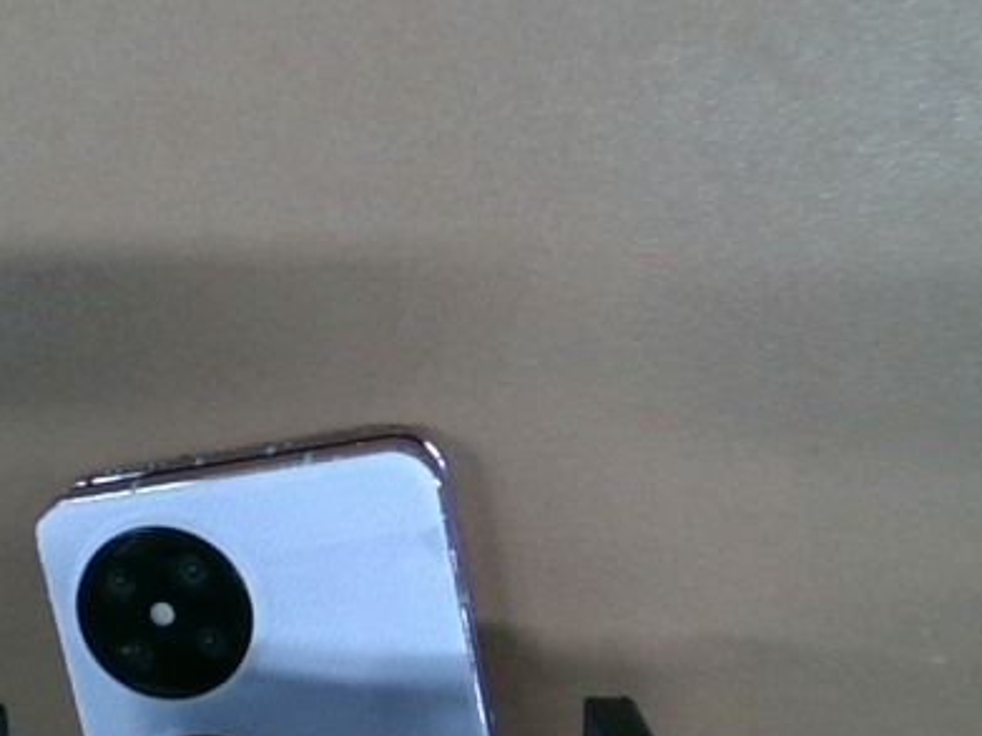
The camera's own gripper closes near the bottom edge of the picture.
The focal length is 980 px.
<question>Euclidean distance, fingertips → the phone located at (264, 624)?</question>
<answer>1.7 cm</answer>
